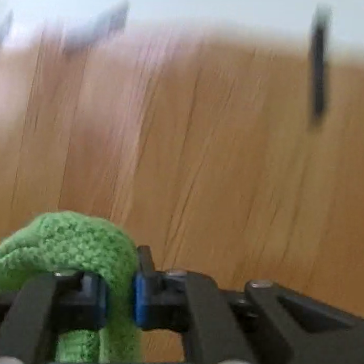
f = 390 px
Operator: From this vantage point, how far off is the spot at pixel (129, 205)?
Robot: 24.2 inches.
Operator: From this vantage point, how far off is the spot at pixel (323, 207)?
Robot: 20.1 inches.
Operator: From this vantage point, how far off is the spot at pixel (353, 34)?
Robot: 21.2 inches.
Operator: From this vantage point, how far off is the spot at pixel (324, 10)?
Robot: 21.7 inches.
